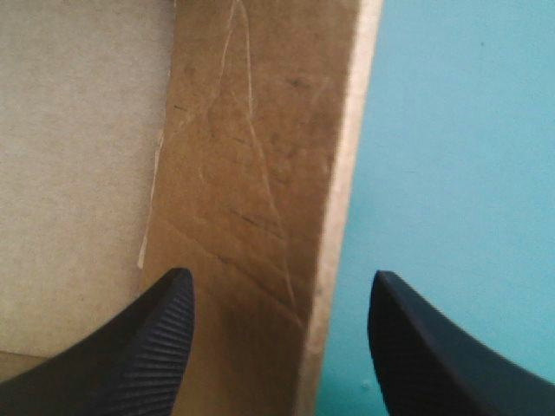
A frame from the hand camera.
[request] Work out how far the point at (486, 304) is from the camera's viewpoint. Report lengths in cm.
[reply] It's 21.0 cm away.
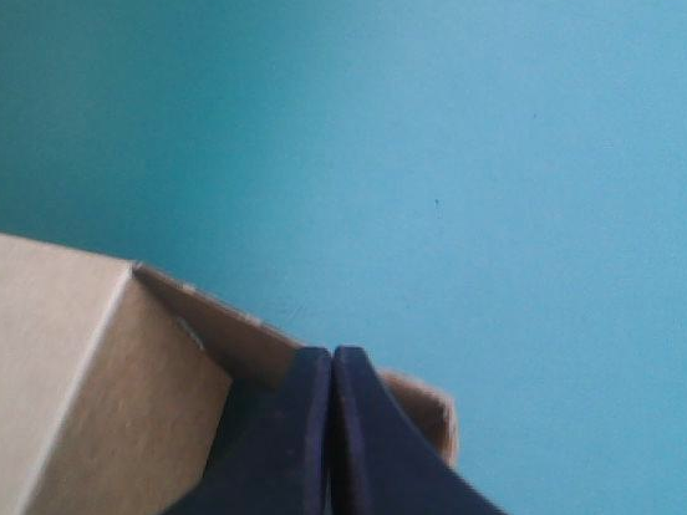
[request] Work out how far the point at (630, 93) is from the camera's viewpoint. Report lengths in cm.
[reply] It's 40.8 cm away.
